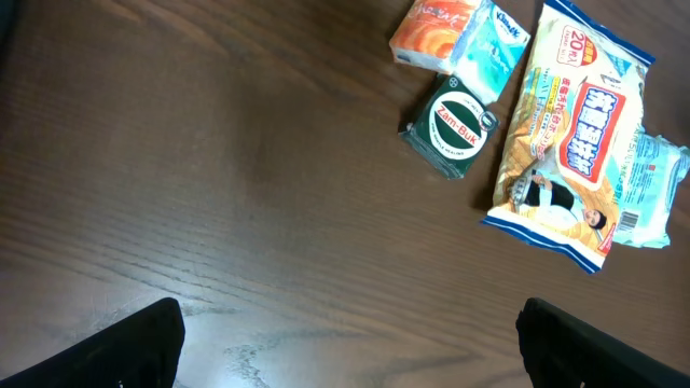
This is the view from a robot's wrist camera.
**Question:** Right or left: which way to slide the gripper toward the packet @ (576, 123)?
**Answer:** right

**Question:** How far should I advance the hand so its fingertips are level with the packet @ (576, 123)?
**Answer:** roughly 22.3 cm

